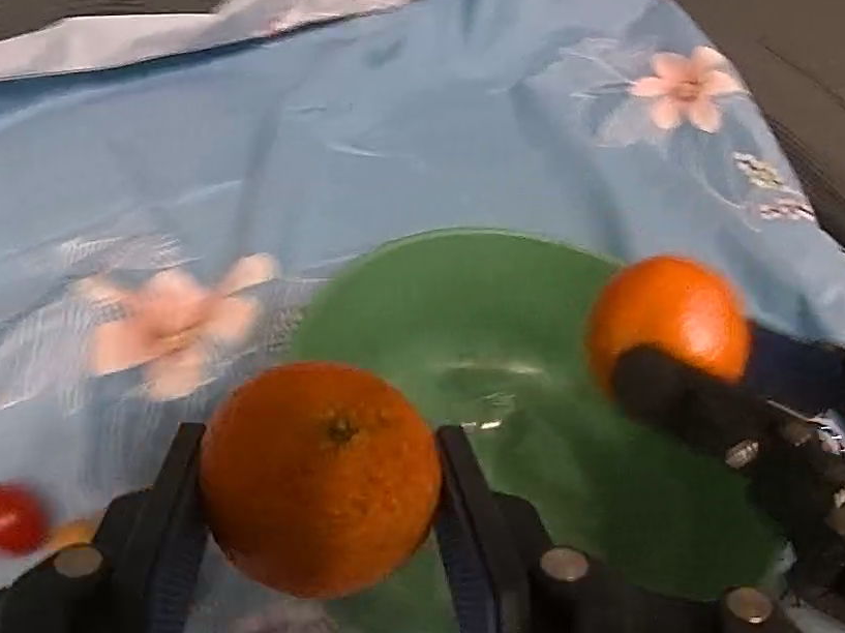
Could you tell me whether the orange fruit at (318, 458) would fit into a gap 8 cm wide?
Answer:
yes
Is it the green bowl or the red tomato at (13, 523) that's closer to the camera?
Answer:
red tomato
